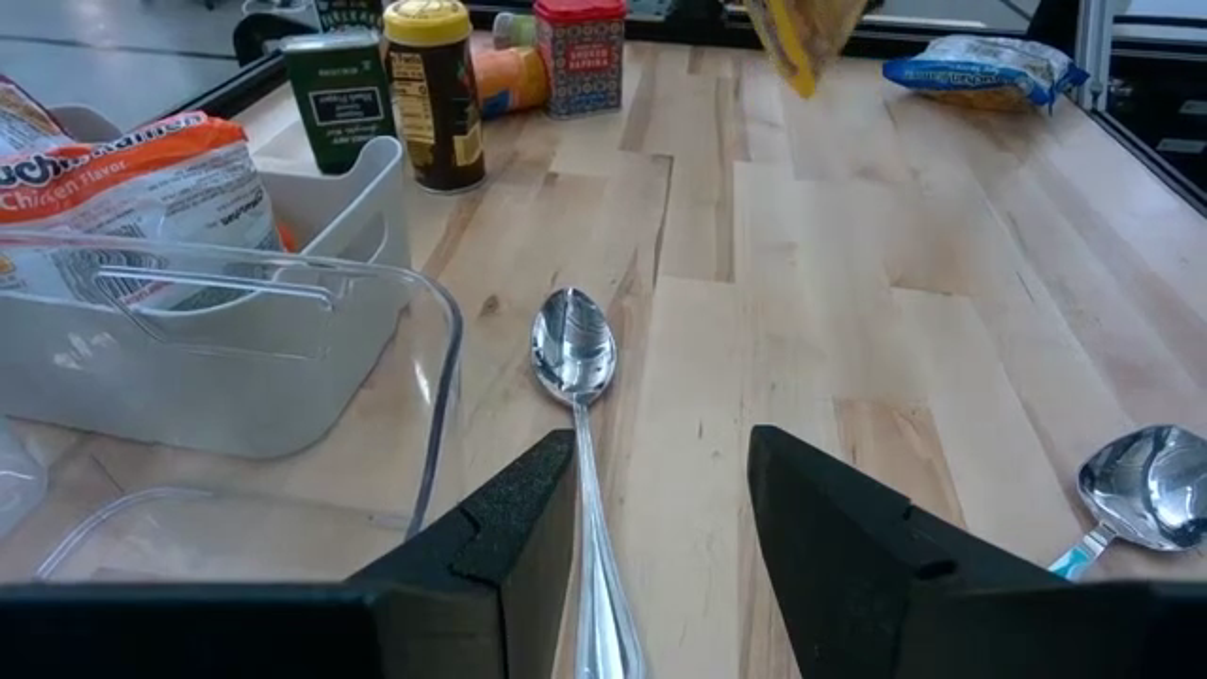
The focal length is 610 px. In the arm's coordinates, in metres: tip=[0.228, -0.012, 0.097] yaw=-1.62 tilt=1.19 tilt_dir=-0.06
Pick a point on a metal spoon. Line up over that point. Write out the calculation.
Metal spoon: pixel (574, 353)
Going straight down, the gripper lands: below the picture
Error right in the picture ≈ -0.025 m
Error up in the picture ≈ 0.132 m
Picture right, in the arm's axes = (cos(yaw), sin(yaw)) = (cos(-1.62), sin(-1.62)) = (-0.049, -0.999)
Picture up, in the arm's axes = (-sin(yaw), cos(yaw)) = (0.999, -0.049)
Move = error right × picture right + error up × picture up = -0.025 × (-0.049, -0.999) + 0.132 × (0.999, -0.049) = (0.133, 0.019) m
Goal = tip + move = (0.228, -0.012) + (0.133, 0.019) = (0.361, 0.007) m
Distance to move = √(0.133² + 0.019²) = 0.134 m
Lined up to begin with (within 0.02 m)? 0.134 ≥ 0.02, so no
